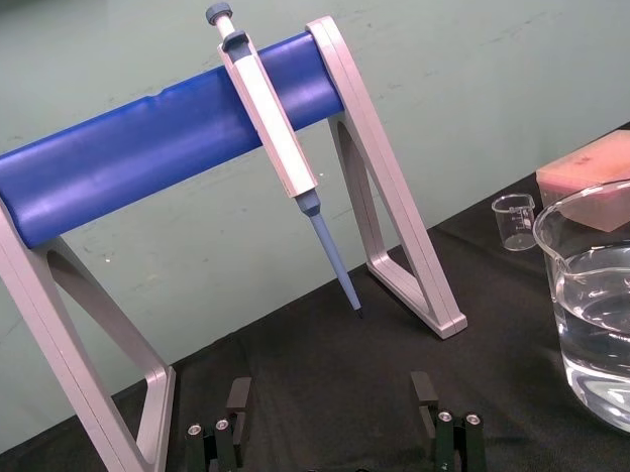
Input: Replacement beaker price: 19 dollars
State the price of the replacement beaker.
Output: 19 dollars
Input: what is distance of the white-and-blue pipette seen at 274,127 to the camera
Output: 10.3 in
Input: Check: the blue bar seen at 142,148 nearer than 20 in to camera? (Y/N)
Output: Y
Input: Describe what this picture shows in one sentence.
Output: A pipette hangs on a blue bar held up by pale angled supports, with two glass beakers and a pinkish box to the right on a black surface, and dark gripper fingers at the bottom edge.
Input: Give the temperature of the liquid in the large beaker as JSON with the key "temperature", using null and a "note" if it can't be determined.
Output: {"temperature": null, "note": "The photo can't show how warm or cold the liquid is."}
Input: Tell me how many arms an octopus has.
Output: An octopus has eight arms.
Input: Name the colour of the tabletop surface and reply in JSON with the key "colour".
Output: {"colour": "black"}
